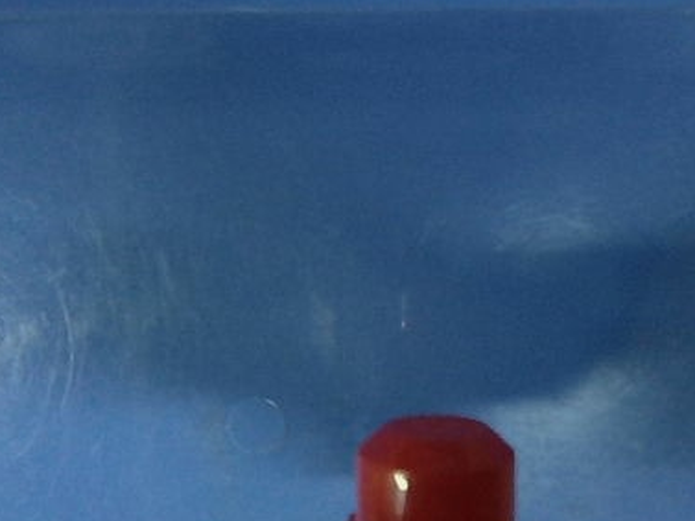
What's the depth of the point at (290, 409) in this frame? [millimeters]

230 mm

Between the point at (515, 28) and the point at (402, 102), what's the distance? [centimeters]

3.3 cm

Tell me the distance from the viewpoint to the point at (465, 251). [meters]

0.220 m

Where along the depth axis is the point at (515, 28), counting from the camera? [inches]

8.3 in

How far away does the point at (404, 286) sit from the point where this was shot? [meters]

0.222 m

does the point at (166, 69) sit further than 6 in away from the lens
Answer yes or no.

Yes

